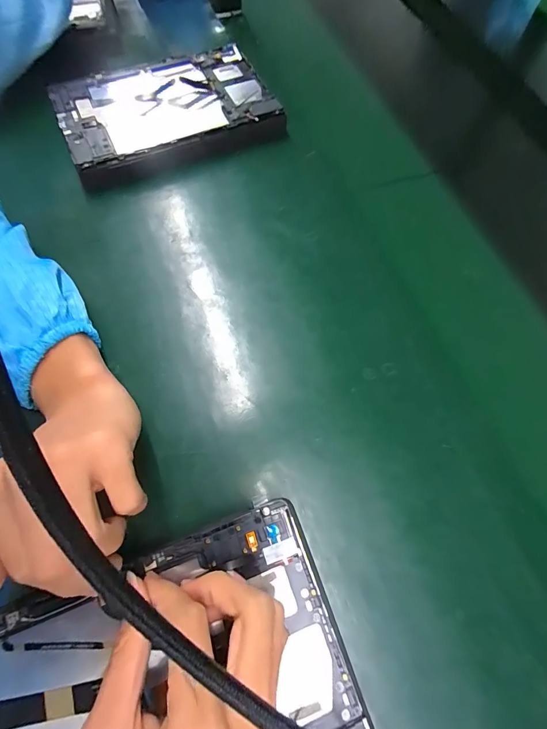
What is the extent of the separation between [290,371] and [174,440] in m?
0.12

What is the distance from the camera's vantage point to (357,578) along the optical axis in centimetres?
25.4

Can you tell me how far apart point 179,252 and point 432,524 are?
0.34 m

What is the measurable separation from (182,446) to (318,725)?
191 mm

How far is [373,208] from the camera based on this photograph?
0.41 meters

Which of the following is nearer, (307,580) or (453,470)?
(307,580)

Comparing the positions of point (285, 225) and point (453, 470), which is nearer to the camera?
point (453, 470)

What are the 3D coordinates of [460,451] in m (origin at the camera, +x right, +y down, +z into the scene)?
(0.156, 0.072, 0.289)

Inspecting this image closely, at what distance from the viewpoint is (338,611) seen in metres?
0.24

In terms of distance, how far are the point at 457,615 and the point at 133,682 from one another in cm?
21.3

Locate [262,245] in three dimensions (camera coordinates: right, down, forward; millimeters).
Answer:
(-12, -124, 363)

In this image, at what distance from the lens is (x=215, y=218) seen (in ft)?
1.26

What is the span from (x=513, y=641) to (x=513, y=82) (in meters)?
1.02

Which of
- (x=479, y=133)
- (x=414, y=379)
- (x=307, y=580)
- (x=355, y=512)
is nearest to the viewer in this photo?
(x=307, y=580)

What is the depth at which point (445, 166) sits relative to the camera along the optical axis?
0.93 metres

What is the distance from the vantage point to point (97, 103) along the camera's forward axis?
0.41 metres

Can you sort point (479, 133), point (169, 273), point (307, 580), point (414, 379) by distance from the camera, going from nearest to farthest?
1. point (307, 580)
2. point (414, 379)
3. point (169, 273)
4. point (479, 133)

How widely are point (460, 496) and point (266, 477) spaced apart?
154 mm

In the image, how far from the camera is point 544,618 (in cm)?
25.1

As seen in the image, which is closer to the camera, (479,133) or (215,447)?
(215,447)

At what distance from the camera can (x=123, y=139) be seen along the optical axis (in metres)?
0.41

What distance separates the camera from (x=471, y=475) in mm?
281

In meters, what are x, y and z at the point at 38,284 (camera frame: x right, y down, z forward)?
(-0.179, -0.061, 0.264)
